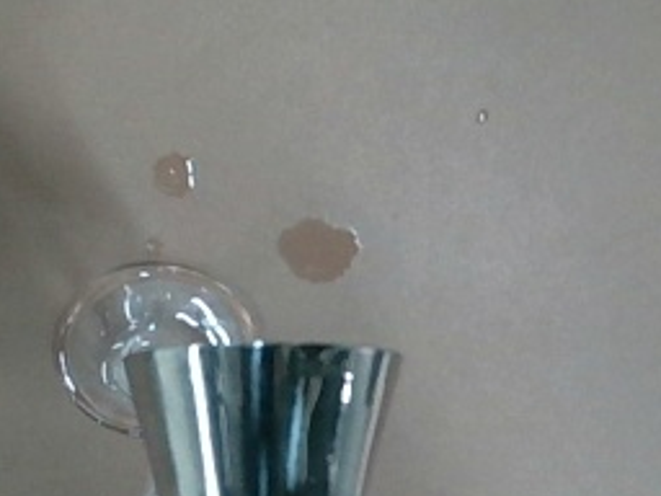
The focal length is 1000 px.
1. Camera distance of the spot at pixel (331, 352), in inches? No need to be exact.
5 in
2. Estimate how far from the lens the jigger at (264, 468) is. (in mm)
128 mm
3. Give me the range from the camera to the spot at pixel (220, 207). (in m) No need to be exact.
0.33 m
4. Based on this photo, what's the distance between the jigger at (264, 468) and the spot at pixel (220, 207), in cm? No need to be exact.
21 cm
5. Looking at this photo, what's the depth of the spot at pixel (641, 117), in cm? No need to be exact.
34 cm
